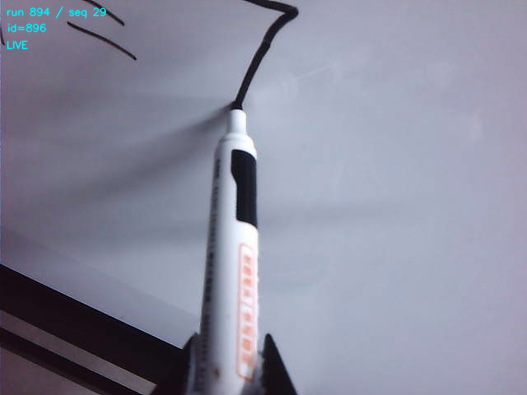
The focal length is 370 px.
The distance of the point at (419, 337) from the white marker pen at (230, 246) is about 16.4 cm.
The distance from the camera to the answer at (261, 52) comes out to 13.2 cm.
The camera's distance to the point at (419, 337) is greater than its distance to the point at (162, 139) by 4.0 cm.
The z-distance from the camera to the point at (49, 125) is 19.6 cm.
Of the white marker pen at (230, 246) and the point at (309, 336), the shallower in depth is the white marker pen at (230, 246).
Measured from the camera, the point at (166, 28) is 13.6 cm away.
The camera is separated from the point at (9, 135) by 21.2 cm.
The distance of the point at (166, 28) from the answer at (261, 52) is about 3.7 cm.
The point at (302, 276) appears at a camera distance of 21.4 cm.
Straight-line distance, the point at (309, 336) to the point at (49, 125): 20.8 cm.
